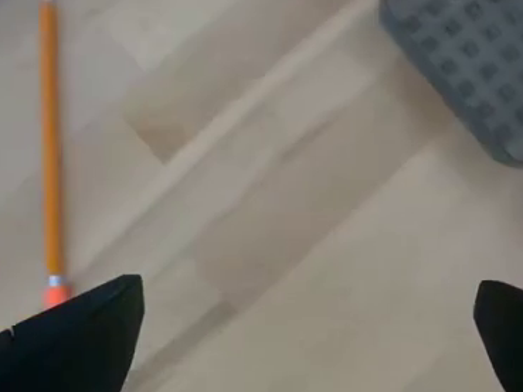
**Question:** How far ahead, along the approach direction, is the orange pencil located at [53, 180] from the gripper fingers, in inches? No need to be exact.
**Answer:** I'd say 6 in.

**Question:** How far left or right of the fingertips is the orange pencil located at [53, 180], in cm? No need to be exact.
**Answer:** It comes to 13 cm left.

